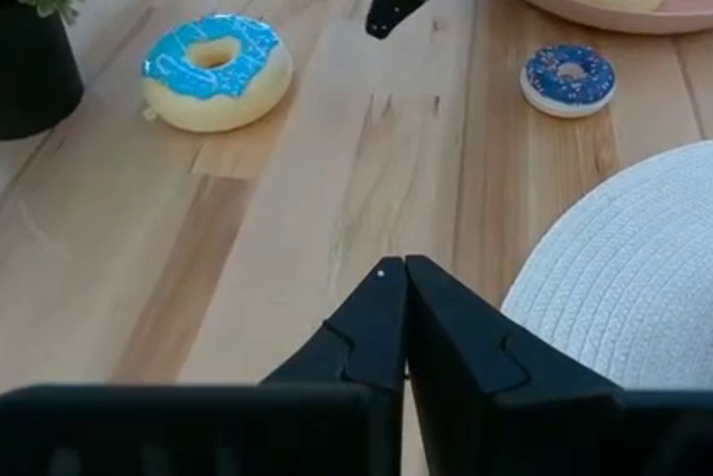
> After turning the image a quarter turn clockwise, would the tiny teal-blue sprinkled donut at x=197, y=82 sit above or below the tiny blue-iced donut at x=566, y=78?
above
> Measuring each object's horizontal distance from the right edge of the image, which is farther, the tiny blue-iced donut at x=566, y=78 or the tiny teal-blue sprinkled donut at x=197, y=82?
the tiny teal-blue sprinkled donut
